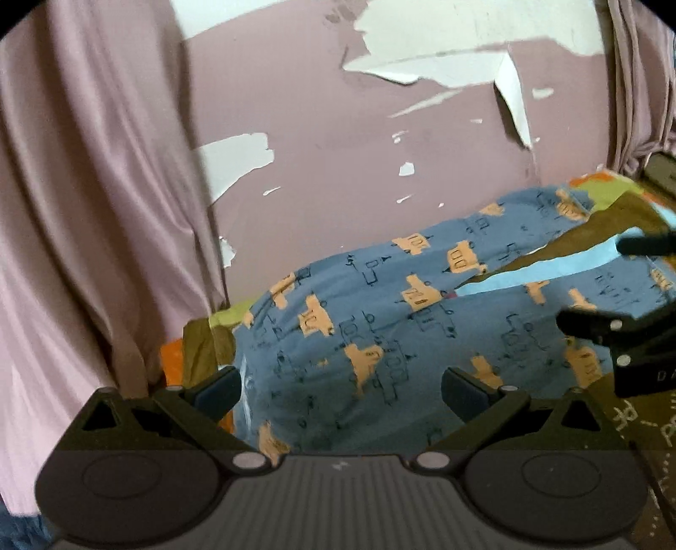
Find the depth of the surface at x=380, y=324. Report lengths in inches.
14.3 in
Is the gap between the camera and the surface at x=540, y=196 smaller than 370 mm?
no
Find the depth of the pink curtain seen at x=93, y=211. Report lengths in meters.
0.332 m
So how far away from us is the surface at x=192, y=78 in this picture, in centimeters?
32.4 cm
